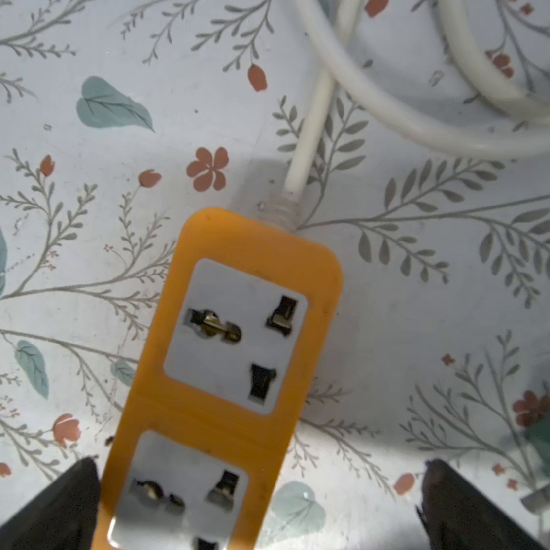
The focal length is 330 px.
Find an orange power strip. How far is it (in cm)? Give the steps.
Location: (208, 424)
Opposite edges: (130, 392), (287, 443)
Apparent size = sqrt((287 - 130)^2 + (443 - 392)^2) = 165 px
True size ≈ 4.8 cm
Distance from the camera = focal length * true size / apparent size = 330 * 4.8 / 165 = 9.6 cm
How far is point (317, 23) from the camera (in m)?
0.11
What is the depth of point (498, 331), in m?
0.12
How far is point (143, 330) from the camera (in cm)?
12.9
